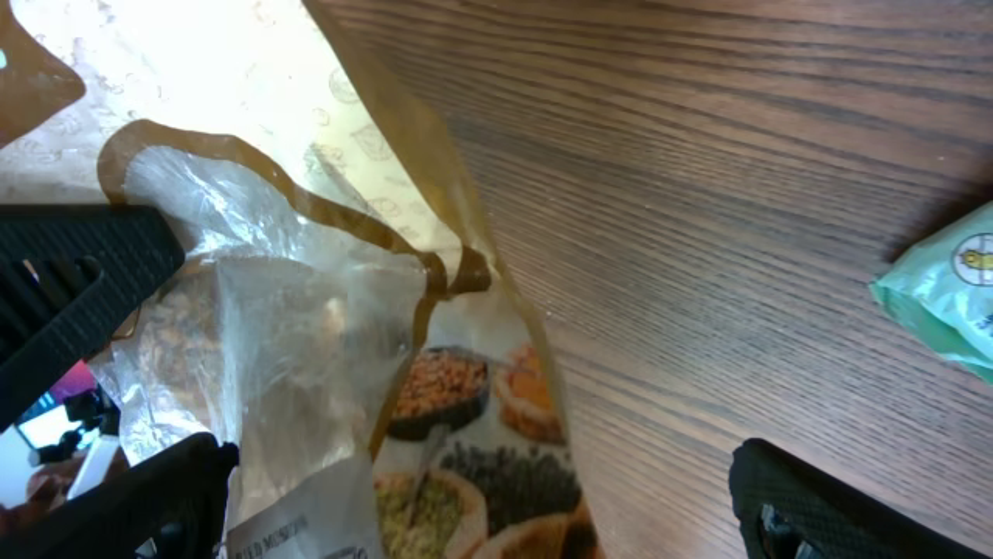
| gripper-frame up/down to the green-white packet (centimeters; positive means down) | -1.4 |
| forward gap from fingertips along the gripper's pointing direction to the green-white packet (centimeters) | 4.4 |
| gripper lateral delta to the green-white packet (centimeters; count right as positive) | 11.4 |
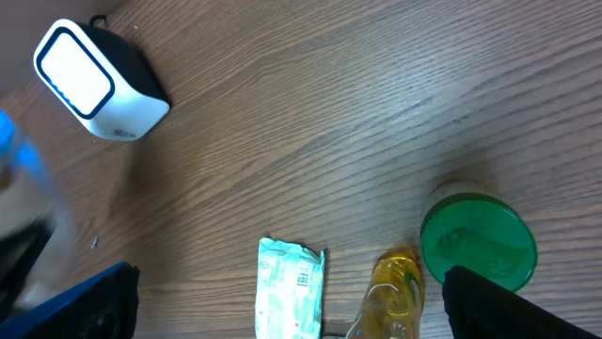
| gripper-frame up/down to the white barcode scanner (centimeters; positive means down) | -3.3 |
| forward gap from fingertips along the gripper's pointing direction to the green-white packet (centimeters) | 17.2 |
| gripper lateral delta to the green-lidded jar (centimeters; count right as positive) | 11.1 |
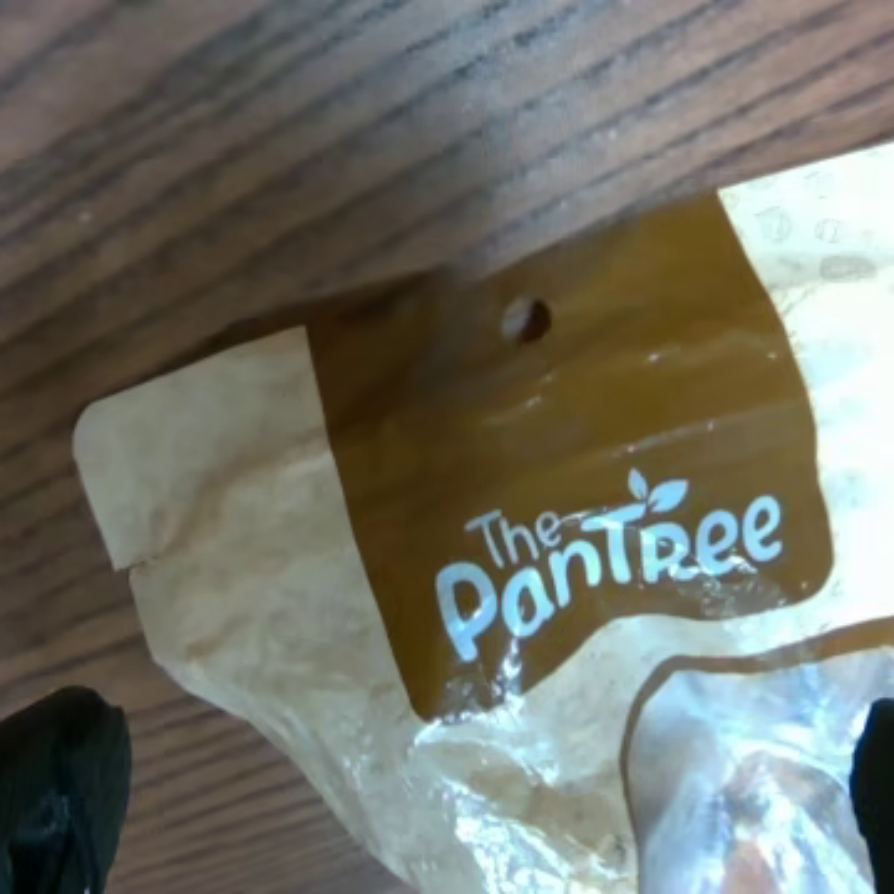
| gripper-frame up/down to the pale pouch near (540, 522) (centimeters; count down as positive) | -1.1 |
| forward gap from fingertips along the gripper's pointing direction to the pale pouch near (540, 522) (centimeters) | 3.0 |
| gripper lateral delta to the pale pouch near (540, 522) (centimeters; use signs: + is right) | 0.9 |
